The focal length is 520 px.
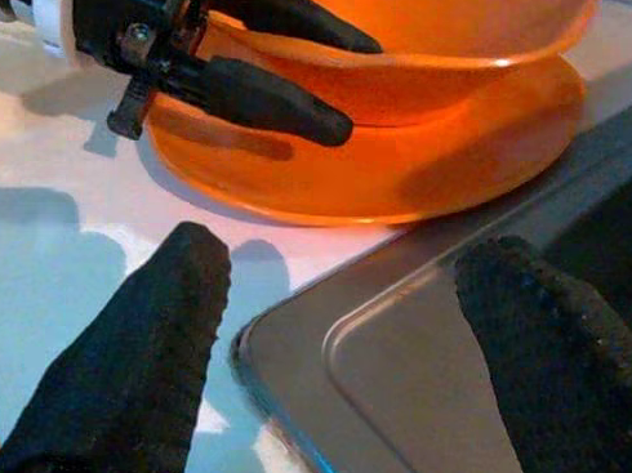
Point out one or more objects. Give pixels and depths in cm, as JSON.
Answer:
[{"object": "orange plate", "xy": [417, 170], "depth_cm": 23.8}]

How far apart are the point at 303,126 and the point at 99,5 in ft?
0.270

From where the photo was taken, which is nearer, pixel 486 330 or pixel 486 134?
pixel 486 330

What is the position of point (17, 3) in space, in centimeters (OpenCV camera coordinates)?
(-11.0, -8.6, 18.5)

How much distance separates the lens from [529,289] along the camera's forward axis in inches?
3.16

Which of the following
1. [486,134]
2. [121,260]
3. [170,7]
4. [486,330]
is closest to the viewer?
[486,330]

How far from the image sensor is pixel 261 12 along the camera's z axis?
0.722 ft

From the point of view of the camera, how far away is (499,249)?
0.095 metres

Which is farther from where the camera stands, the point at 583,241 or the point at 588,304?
the point at 583,241

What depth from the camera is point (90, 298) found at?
197mm

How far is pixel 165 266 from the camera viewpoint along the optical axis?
82mm

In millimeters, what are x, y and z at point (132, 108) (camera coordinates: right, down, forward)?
(-71, -49, 196)

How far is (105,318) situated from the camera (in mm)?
72

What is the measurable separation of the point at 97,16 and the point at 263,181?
0.091 metres

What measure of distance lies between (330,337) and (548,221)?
0.115 metres

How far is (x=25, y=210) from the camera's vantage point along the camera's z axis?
9.20 inches

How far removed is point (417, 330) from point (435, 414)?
0.032 meters

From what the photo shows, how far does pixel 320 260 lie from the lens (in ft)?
0.682
